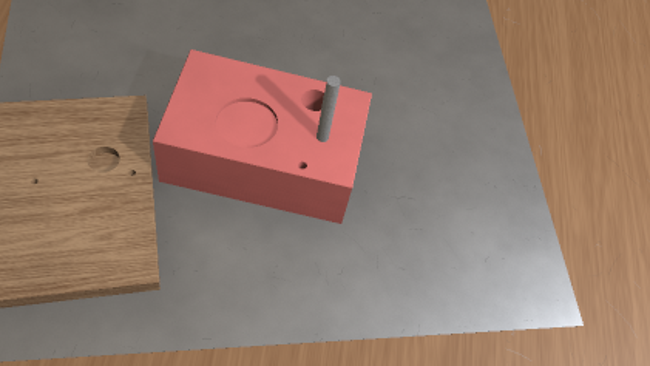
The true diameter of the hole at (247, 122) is 4.4 cm.
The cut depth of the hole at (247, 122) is 0.4 cm.
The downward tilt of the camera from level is 56°.
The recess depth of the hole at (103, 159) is 0.8 cm.
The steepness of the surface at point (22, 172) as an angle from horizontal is 0°.
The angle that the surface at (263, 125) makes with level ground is 0°.
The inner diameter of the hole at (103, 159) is 2.3 cm.
